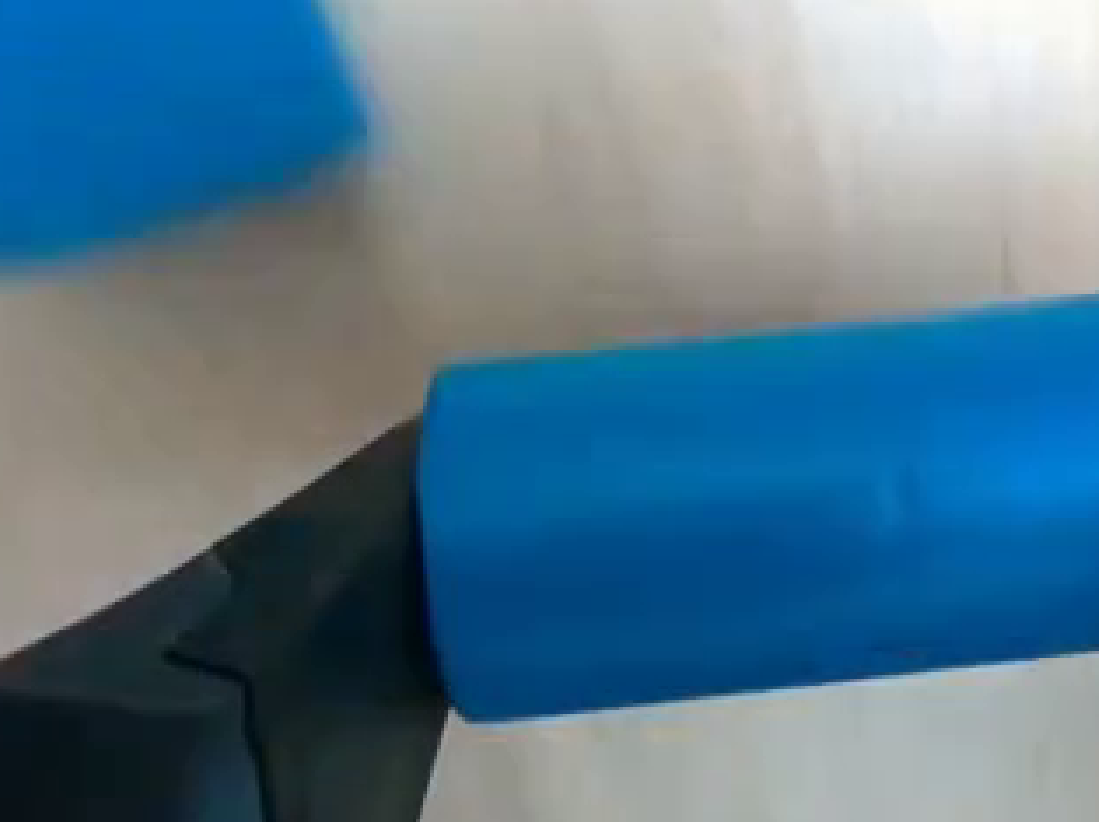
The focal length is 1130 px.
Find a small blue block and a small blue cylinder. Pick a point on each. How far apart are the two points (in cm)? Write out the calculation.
Small blue block: pixel (85, 40), depth ≈ 9.1 cm
Small blue cylinder: pixel (838, 501), depth ≈ 8.0 cm
Offset in the image plane ≈ 6.9 cm
Depth offset = 9.1 − 8.0 = 1.1 cm
Straight-line distance = √(offset in the image plane² + depth offset²) = √(6.9² + 1.1²) = 7.0 cm
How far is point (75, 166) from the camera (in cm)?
9.3
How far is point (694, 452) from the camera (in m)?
0.082
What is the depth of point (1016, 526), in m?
0.080
